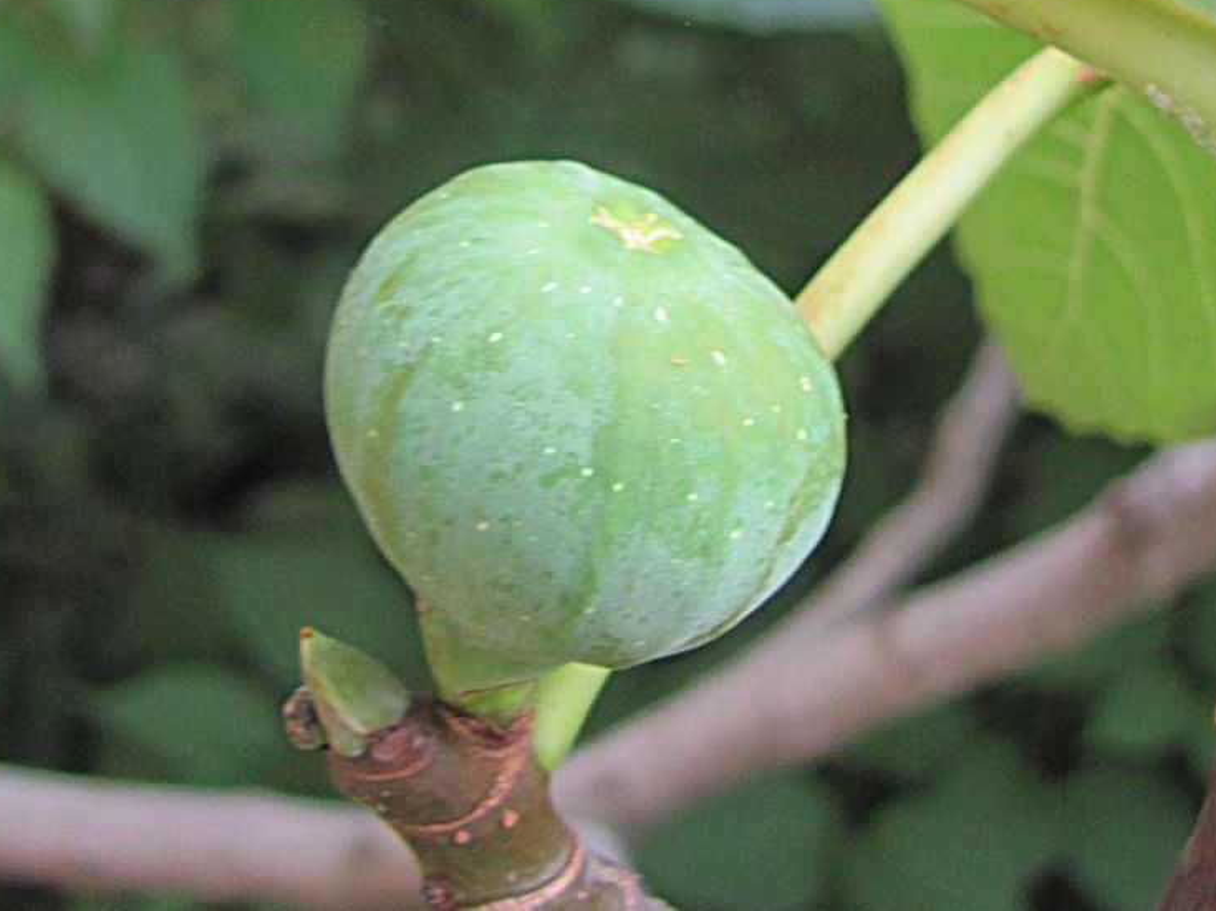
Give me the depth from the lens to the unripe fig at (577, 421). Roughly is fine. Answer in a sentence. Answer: From the viewpoint of this photo, the unripe fig at (577, 421) is 9 in away.
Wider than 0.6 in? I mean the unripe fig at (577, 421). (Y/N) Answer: Y.
